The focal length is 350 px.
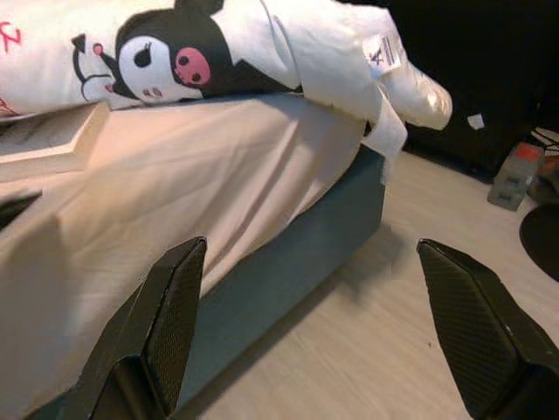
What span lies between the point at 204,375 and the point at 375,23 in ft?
1.681

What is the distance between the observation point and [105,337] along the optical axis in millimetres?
69

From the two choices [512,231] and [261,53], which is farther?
[512,231]

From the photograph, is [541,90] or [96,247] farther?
[541,90]

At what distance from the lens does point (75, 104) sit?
410 millimetres

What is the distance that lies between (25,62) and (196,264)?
0.434m

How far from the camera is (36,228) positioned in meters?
0.271

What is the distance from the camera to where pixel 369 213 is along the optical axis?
0.701 metres

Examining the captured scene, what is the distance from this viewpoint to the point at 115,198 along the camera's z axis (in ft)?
1.008

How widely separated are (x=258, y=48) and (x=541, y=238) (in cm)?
84.6

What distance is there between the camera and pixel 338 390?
2.050ft

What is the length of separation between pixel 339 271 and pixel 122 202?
0.615 m

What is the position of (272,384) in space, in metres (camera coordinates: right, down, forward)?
(-0.011, 0.323, 0.641)

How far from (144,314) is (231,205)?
12.69 inches

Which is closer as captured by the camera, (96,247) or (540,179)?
(96,247)

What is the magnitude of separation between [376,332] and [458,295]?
0.681 meters

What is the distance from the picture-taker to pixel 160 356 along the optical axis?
0.230 ft

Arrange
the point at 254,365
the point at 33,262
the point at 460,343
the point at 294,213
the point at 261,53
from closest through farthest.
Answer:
the point at 460,343 → the point at 33,262 → the point at 261,53 → the point at 294,213 → the point at 254,365

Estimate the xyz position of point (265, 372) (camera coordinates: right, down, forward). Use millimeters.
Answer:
(-26, 310, 661)

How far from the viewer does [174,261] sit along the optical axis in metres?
0.089

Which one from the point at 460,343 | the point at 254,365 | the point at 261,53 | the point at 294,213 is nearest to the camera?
the point at 460,343

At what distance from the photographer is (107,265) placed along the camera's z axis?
0.314m

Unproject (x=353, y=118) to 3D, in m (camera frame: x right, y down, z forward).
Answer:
(0.105, -0.123, 0.500)
